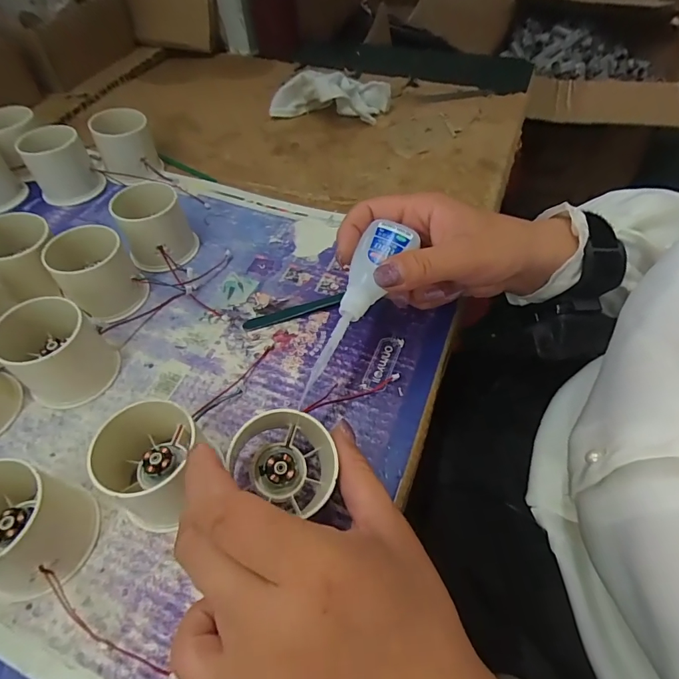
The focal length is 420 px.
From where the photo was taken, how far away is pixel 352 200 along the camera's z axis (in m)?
0.401

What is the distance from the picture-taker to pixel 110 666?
0.632ft

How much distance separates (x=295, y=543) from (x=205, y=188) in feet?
1.193

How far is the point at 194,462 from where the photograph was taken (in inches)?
6.70

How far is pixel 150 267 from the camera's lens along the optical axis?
1.130 feet

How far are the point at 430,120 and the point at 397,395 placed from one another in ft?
1.218

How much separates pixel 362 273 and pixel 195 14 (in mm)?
672

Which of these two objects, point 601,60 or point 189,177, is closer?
point 189,177

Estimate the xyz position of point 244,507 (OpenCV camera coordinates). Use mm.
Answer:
(-34, 60, 150)

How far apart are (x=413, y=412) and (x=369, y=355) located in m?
0.051

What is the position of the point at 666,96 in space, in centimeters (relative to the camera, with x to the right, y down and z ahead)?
(75.4, -56.0, 96.9)

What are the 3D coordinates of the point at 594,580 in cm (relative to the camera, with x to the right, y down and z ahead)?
(14.1, 13.4, 23.3)

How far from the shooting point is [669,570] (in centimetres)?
15.8

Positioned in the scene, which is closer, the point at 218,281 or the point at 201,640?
the point at 201,640

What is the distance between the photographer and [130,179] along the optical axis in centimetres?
40.1

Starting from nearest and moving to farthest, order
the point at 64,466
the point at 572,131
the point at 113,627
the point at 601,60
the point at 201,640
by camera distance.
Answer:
1. the point at 201,640
2. the point at 113,627
3. the point at 64,466
4. the point at 572,131
5. the point at 601,60

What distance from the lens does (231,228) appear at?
0.379 m

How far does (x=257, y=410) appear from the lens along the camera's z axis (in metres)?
0.269

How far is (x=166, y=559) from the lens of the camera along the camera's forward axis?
8.56 inches

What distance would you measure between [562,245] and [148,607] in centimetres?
30.9

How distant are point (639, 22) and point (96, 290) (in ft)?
6.306

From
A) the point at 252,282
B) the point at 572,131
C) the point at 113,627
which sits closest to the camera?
the point at 113,627
